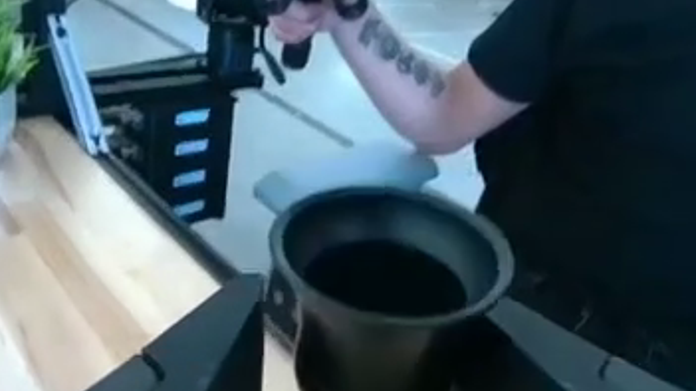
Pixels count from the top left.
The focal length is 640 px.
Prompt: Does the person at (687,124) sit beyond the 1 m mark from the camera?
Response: nope

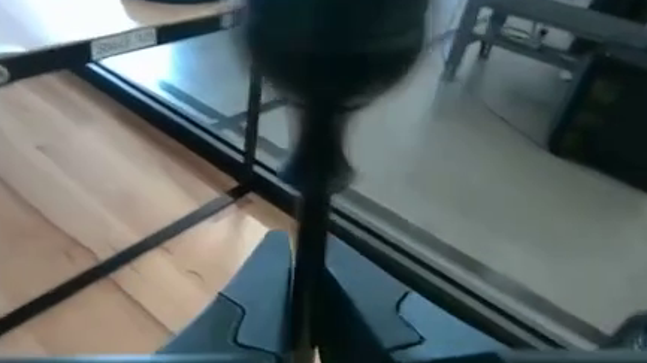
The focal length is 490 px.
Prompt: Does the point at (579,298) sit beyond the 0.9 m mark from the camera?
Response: yep

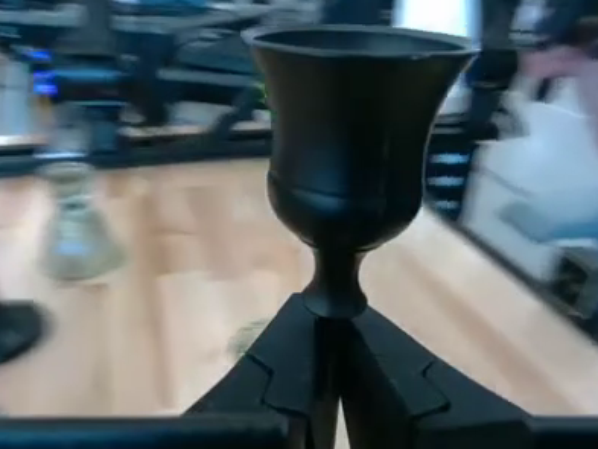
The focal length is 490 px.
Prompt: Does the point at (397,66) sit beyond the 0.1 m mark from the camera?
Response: nope

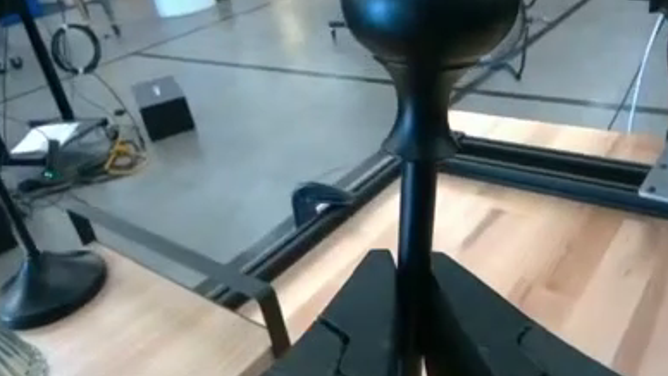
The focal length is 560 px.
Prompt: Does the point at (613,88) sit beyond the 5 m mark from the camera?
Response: nope

